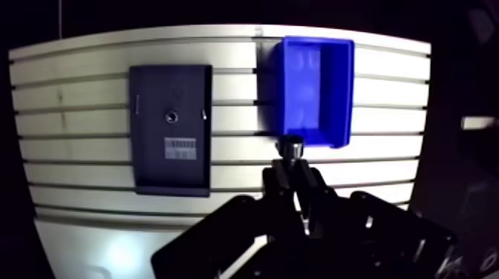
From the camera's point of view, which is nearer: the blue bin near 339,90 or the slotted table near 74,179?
The blue bin
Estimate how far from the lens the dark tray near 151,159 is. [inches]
~18.0in
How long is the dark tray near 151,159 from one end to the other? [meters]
~0.208m
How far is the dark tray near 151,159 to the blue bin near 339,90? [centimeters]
~31.7cm
